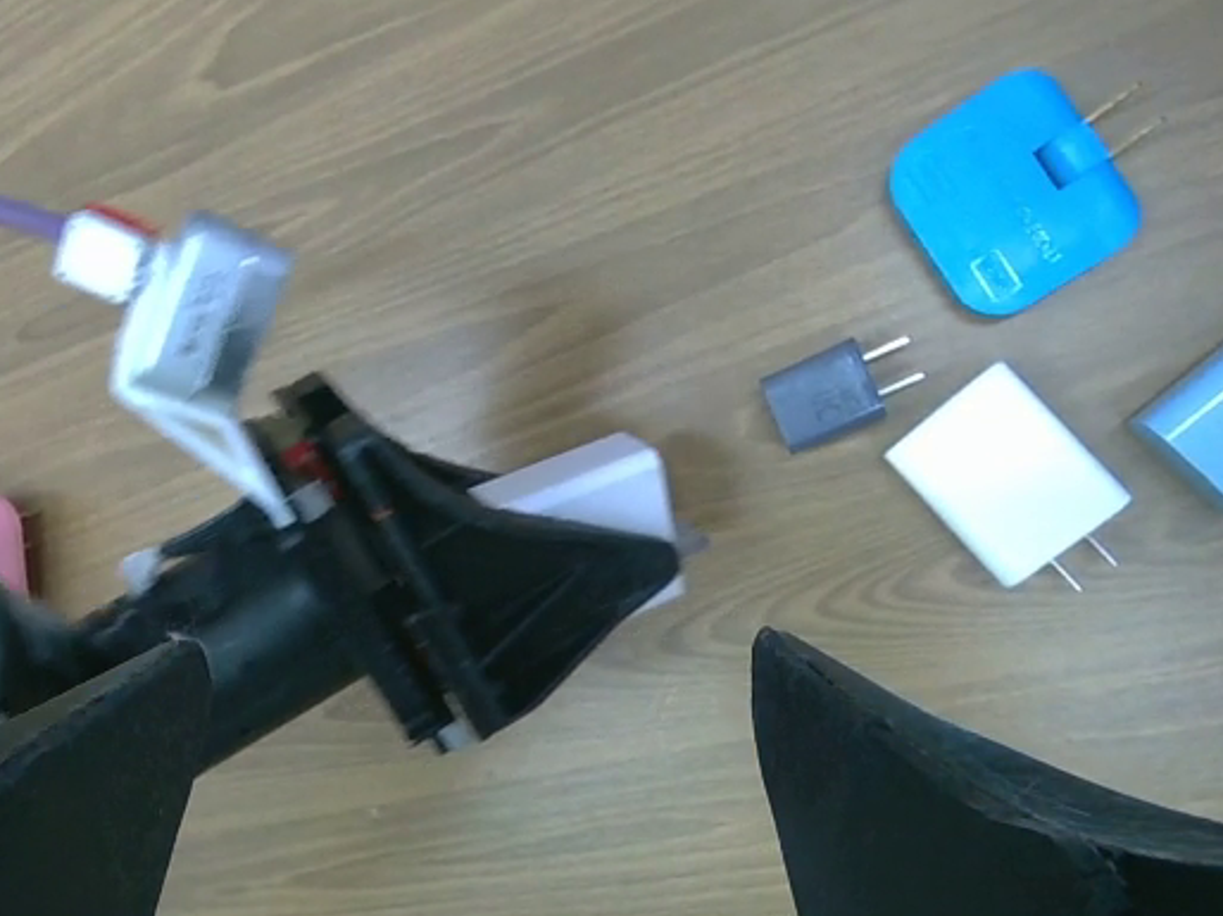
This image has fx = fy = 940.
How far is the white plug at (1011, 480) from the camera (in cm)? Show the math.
True size ≈ 5.8 cm
Endpoints: (942, 406), (1072, 545)
Apparent size = √((1072 - 942)² + (545 - 406)²) = 190 px
Depth = focal length × true size / apparent size = 940 × 5.8 / 190 = 28.7 cm
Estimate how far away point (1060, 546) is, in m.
0.289
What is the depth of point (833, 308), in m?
0.326
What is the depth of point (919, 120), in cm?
31.0
